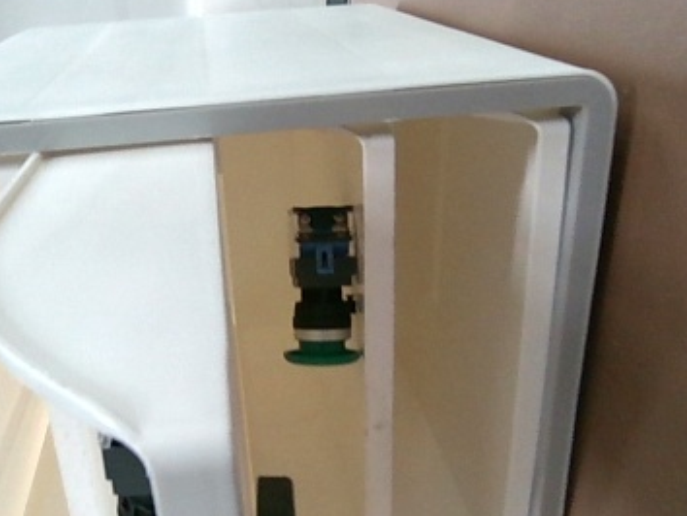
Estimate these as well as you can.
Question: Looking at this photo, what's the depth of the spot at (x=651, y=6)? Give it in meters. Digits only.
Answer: 0.273

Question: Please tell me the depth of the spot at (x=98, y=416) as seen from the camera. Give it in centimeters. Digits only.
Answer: 11.8

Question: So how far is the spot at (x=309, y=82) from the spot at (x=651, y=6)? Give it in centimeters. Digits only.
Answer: 12.2

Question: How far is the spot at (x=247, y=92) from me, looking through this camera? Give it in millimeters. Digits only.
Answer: 266

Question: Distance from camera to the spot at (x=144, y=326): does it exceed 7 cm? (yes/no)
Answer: yes

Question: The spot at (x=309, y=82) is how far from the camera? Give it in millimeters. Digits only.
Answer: 277

